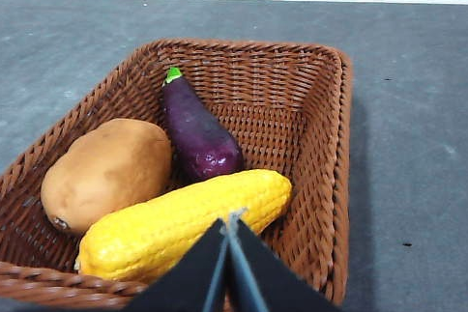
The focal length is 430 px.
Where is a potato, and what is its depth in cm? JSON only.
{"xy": [115, 168], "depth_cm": 24.6}
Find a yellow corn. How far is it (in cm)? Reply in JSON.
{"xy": [136, 241], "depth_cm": 21.6}
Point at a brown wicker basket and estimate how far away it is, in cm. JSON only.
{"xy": [280, 96], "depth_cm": 40.2}
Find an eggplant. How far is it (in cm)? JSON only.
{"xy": [208, 152], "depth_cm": 28.0}
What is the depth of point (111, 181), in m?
0.242
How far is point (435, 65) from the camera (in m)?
0.493
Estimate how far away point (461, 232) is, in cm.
28.9
